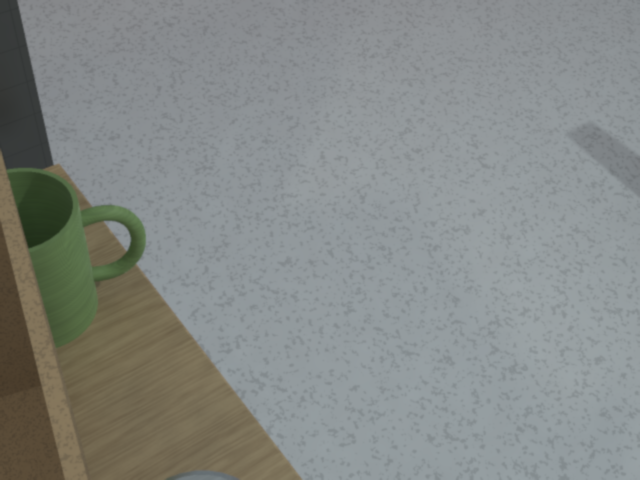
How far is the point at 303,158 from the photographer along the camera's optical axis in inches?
80.41

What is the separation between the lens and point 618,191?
2.036m

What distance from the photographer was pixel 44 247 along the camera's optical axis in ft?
1.599

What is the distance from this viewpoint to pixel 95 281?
565mm

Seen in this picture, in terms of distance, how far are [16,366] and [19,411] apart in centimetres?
3.0

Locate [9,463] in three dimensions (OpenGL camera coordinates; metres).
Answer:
(-0.176, -0.127, -0.495)

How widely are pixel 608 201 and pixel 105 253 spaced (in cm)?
162.6

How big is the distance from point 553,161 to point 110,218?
171.7 centimetres

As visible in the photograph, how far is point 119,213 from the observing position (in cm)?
52.9

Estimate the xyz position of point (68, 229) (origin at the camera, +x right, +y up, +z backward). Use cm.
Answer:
(-14.3, 0.6, -49.7)

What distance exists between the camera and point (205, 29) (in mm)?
2361

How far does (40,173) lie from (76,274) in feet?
0.212

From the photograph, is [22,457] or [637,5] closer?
[22,457]

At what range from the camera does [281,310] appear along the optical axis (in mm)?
1740

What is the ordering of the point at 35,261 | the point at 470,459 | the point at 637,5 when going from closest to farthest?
1. the point at 35,261
2. the point at 470,459
3. the point at 637,5

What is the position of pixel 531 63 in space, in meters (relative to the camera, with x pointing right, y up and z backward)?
(0.570, 0.476, -2.352)

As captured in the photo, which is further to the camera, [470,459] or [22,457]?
[470,459]

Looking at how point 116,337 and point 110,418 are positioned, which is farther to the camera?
point 116,337

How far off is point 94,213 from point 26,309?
0.228m

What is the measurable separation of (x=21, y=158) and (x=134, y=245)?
20.5cm

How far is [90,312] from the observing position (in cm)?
56.1

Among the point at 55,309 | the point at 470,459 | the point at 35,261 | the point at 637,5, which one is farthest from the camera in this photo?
the point at 637,5

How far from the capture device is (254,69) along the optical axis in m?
2.257
